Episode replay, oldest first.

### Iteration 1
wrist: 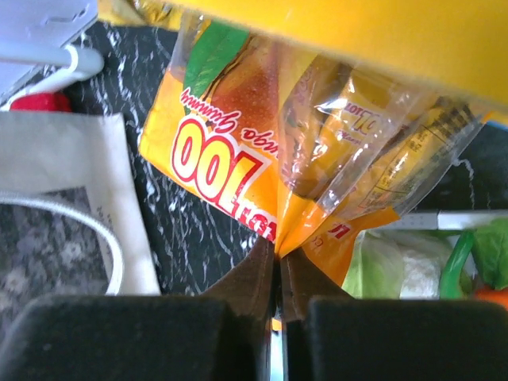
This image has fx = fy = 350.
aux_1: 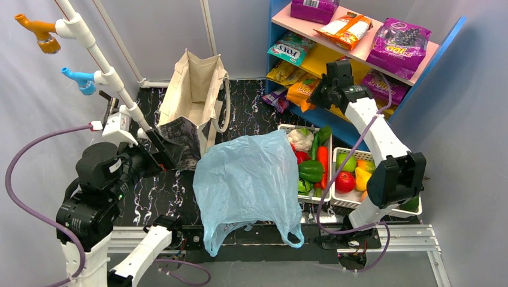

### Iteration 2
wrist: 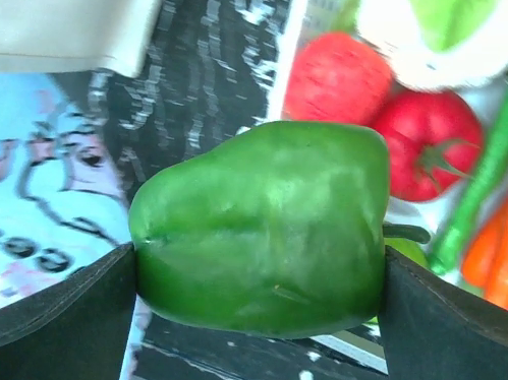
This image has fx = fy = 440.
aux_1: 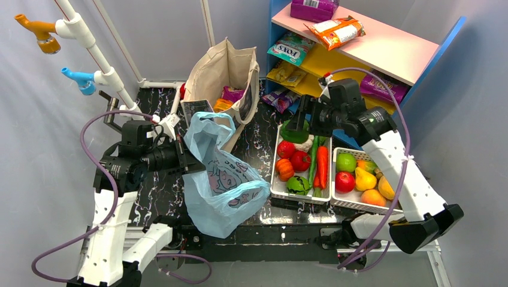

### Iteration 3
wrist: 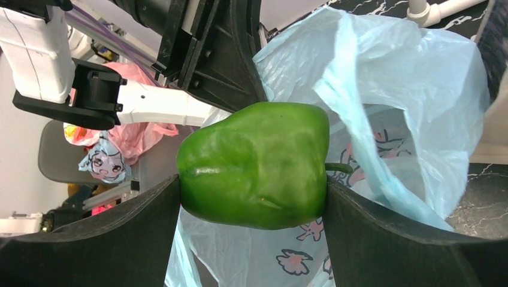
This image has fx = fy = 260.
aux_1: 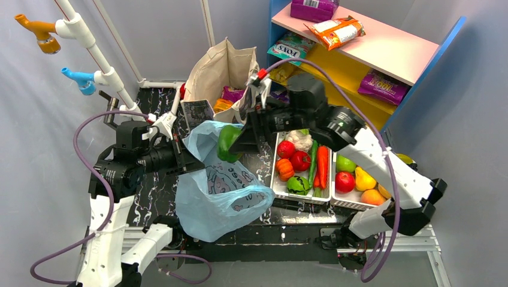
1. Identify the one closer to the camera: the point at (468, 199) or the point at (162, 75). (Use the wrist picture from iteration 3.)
the point at (162, 75)
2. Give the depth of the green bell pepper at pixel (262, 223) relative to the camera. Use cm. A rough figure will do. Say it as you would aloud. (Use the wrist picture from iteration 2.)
twelve centimetres
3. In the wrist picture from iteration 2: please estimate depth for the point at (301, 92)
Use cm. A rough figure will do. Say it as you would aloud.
twenty-eight centimetres
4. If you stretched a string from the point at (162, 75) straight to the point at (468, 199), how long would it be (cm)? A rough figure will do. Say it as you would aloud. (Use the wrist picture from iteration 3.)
forty-five centimetres
